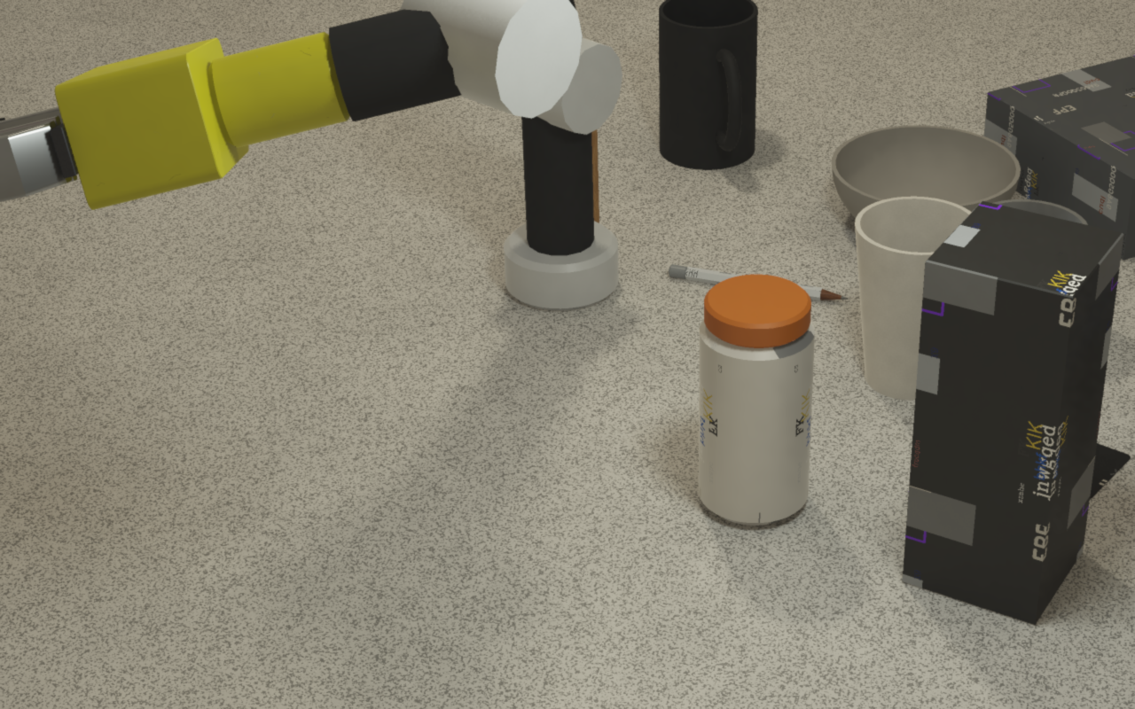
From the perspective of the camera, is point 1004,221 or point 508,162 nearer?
point 1004,221

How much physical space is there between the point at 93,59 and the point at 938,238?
0.821 meters

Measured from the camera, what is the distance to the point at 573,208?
4.351 feet

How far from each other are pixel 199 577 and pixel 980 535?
42.0 centimetres

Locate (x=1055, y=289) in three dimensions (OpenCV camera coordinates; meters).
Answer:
(0.231, -0.031, 0.961)

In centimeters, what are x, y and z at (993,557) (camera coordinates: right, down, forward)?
(22.0, 10.5, 105.1)

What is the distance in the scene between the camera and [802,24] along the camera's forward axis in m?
1.758

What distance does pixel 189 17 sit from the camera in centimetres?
181.3

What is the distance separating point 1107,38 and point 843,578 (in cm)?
79.0

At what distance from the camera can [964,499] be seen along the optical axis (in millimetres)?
1043

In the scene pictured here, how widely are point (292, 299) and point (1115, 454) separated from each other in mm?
547

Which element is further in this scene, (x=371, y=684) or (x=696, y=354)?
(x=696, y=354)

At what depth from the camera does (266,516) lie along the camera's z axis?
3.807 feet

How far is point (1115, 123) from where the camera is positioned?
1.425m

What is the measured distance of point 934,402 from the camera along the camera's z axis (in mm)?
1025

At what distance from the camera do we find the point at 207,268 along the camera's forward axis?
1.414m

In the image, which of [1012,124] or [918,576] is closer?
[918,576]
